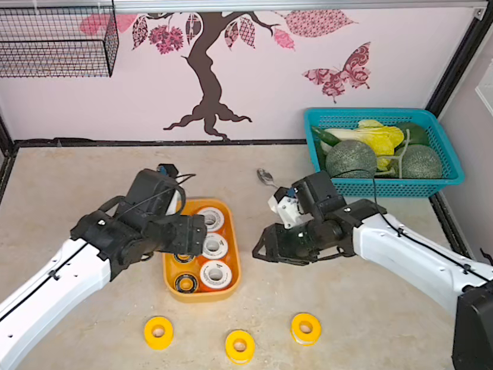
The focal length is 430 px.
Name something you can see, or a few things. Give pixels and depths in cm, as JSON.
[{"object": "orange tape roll", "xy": [214, 274], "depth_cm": 92.9}, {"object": "yellow tape roll", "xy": [305, 327], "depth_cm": 88.8}, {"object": "black yellow tape roll", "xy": [188, 282], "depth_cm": 94.4}, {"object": "yellow tape roll", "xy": [245, 356], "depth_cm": 84.8}, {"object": "yellow toy corn", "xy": [384, 140], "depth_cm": 110.9}, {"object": "teal plastic basket", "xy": [452, 174], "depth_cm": 104.4}]
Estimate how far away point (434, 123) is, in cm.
114.4
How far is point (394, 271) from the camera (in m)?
0.583
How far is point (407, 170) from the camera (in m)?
1.044
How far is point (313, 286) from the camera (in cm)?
95.2
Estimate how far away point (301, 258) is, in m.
0.794
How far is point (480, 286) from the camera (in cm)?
47.4
